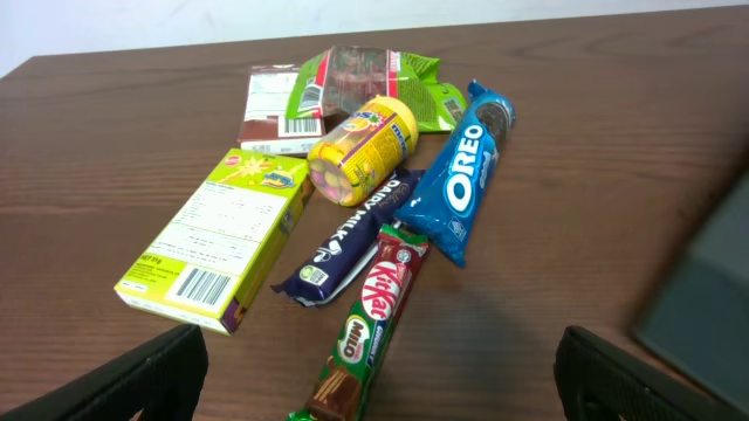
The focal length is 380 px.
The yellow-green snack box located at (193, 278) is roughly 0.080 m across.
